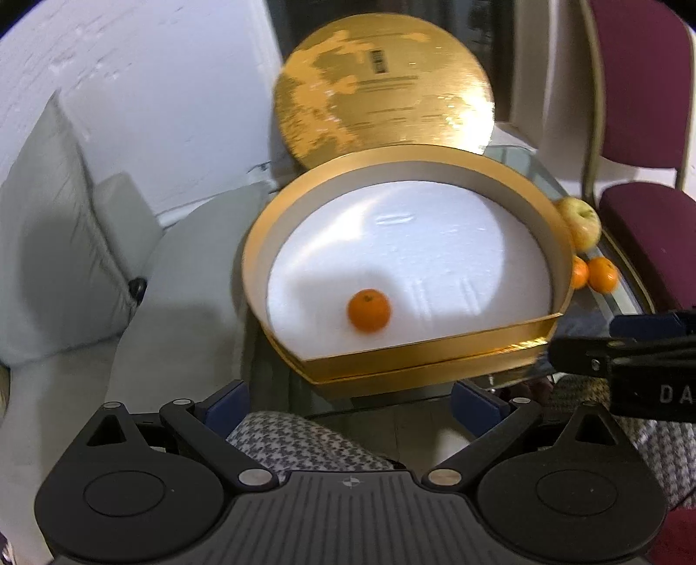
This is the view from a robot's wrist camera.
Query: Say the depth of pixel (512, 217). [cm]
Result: 40.0 cm
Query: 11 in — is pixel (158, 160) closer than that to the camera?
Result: Nope
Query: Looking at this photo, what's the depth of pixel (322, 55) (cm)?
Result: 42.5 cm
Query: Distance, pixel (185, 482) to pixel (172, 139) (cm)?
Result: 63.3 cm
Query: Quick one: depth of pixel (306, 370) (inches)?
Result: 10.4 in
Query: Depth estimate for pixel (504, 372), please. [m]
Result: 0.306 m
